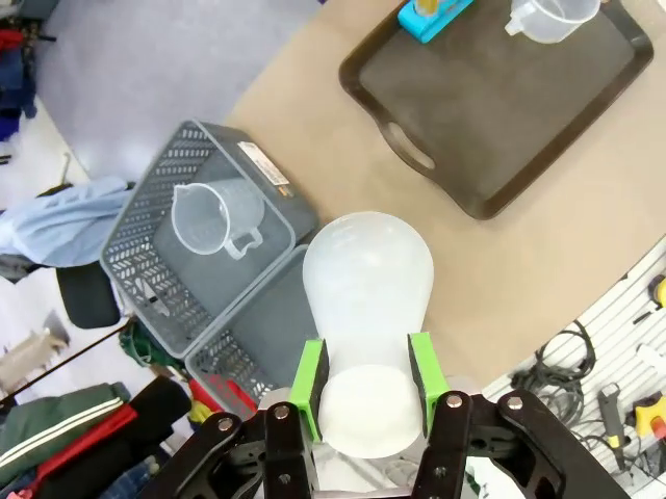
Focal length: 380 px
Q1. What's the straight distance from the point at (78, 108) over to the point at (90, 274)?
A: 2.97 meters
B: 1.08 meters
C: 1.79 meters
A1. B

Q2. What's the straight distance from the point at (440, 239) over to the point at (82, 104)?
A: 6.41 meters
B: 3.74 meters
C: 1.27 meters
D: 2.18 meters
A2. D

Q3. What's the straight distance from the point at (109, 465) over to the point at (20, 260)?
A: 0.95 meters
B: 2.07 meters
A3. A

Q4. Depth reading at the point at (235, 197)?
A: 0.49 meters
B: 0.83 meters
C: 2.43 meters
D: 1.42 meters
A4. A

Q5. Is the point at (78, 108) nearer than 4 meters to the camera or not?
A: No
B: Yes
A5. B

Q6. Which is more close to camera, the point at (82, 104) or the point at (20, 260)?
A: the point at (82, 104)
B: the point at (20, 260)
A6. B

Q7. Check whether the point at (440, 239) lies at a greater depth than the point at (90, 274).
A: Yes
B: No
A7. B

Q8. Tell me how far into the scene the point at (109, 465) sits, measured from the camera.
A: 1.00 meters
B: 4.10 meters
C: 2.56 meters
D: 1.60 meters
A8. A

